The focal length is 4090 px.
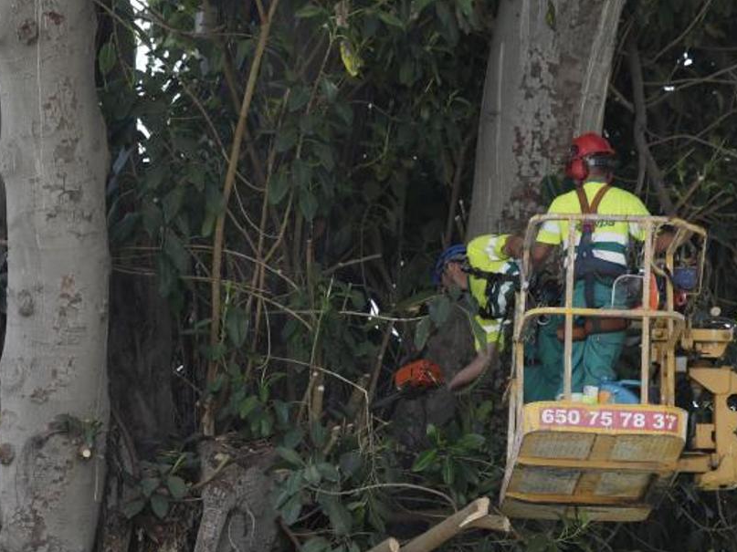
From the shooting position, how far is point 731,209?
1823cm

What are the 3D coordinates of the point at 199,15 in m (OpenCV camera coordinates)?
(-0.70, -1.08, 17.03)

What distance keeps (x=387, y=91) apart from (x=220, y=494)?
2609mm

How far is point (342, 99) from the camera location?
53.6 ft

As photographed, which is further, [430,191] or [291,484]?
[430,191]

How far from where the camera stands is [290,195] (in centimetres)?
1617

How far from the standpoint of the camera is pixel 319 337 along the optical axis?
52.9 ft

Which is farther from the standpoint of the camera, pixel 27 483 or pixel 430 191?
pixel 430 191

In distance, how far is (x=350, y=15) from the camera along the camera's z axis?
50.9 feet

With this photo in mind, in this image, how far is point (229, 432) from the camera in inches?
634

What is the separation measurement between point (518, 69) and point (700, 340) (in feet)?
6.26

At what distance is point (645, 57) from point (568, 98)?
2.01m

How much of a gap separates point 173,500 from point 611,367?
188cm

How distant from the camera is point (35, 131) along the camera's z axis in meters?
14.6

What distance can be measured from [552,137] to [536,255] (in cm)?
140

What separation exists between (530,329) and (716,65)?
3.79 m

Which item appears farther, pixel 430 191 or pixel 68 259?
pixel 430 191

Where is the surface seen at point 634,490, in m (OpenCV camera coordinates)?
(0.98, 0.79, 15.14)

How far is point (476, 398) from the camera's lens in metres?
16.1

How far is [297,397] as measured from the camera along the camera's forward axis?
1639cm

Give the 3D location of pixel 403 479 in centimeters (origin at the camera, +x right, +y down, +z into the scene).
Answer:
(13, 79, 1590)
